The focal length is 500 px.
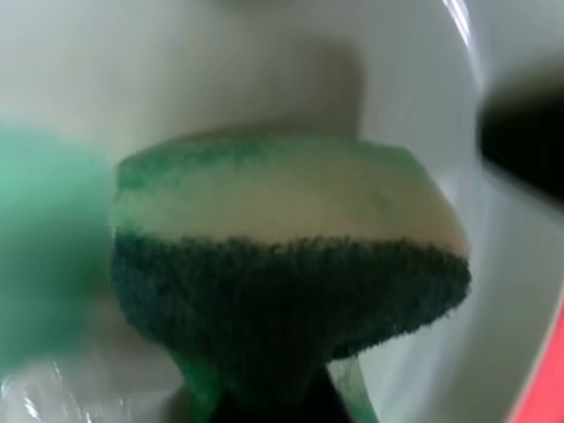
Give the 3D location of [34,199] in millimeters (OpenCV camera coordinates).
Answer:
(-38, -2, 76)

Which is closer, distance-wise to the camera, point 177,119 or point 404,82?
point 177,119

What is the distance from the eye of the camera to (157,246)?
0.079 metres

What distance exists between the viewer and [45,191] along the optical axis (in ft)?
0.252

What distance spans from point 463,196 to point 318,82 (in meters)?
0.053

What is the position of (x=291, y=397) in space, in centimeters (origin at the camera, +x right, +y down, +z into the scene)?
(0.1, 2.9, 7.9)

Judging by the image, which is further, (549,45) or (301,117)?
(549,45)

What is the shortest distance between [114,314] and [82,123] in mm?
34

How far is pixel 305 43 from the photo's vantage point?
0.299 ft

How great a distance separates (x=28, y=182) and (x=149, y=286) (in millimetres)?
24

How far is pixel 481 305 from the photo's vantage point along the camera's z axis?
139 mm

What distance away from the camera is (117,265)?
8.4 centimetres

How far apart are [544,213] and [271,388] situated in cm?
10.0

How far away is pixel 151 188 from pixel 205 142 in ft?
0.040

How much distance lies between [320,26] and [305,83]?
0.011m

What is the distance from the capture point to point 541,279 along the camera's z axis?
0.143m

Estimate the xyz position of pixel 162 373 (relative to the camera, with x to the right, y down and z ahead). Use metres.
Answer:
(-0.024, 0.032, 0.098)

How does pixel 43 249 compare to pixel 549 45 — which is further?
pixel 549 45

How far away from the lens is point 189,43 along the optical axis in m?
0.081

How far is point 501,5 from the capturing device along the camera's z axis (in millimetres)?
111

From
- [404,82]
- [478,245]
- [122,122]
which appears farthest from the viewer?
[478,245]

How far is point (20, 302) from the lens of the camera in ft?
0.266

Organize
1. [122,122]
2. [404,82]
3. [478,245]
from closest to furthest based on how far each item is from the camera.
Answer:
[122,122]
[404,82]
[478,245]
